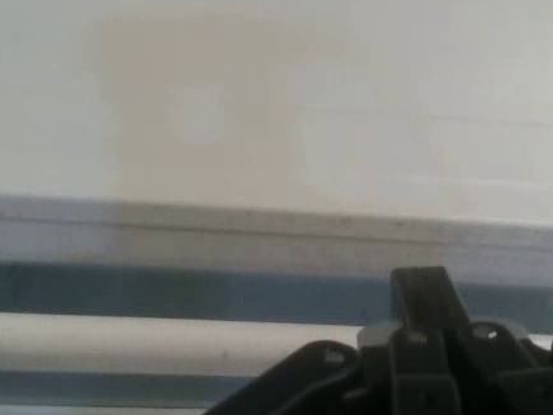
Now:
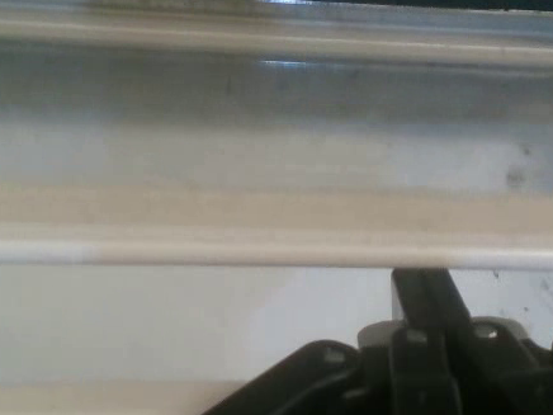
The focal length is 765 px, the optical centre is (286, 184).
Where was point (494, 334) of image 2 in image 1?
on the gripper
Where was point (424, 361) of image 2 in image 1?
on the gripper
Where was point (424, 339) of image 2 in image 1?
on the gripper
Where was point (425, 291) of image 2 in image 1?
on the gripper
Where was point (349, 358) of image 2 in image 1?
on the gripper
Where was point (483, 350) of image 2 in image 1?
on the gripper
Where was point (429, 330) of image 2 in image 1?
on the gripper
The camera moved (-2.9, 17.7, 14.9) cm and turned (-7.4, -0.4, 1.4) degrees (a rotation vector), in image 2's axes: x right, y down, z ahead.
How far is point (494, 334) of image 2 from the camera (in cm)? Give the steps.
Match in image 1: it moves with the camera, so can't triangulate
Depth ≈ 13.6 cm
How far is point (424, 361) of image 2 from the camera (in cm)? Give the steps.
Match in image 1: it moves with the camera, so can't triangulate
Depth ≈ 12.6 cm
